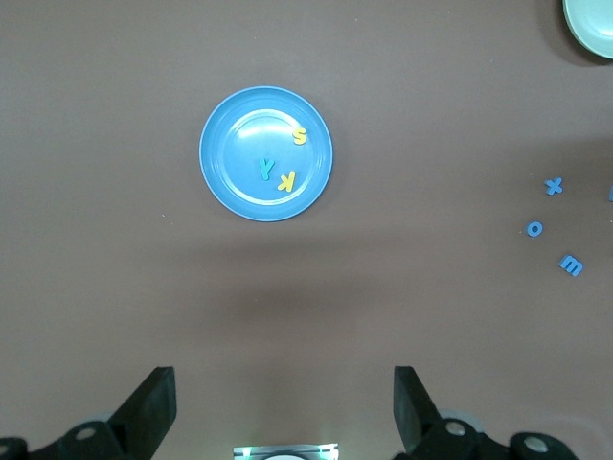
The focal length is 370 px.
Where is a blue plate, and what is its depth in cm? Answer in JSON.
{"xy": [264, 141], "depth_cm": 56.4}
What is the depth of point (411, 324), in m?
0.644
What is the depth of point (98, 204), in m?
0.582
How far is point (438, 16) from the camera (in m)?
0.542
